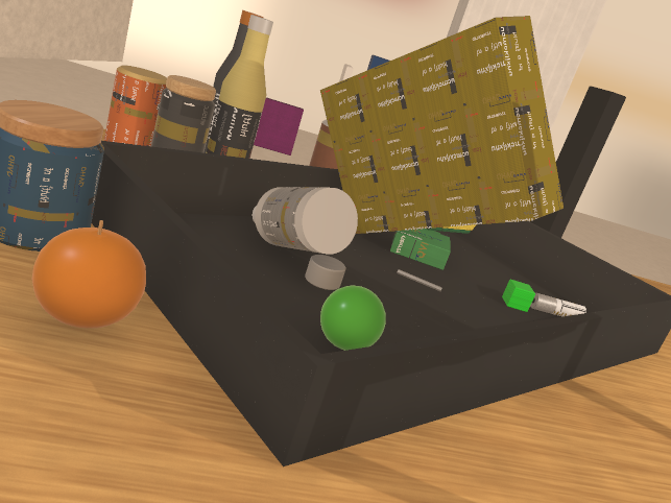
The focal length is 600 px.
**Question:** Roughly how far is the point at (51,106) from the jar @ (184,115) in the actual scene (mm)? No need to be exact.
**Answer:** Straight line: 221 mm.

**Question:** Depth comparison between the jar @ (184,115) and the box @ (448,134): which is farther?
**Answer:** The jar.

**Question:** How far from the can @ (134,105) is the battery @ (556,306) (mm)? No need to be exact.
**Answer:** The distance is about 594 mm.

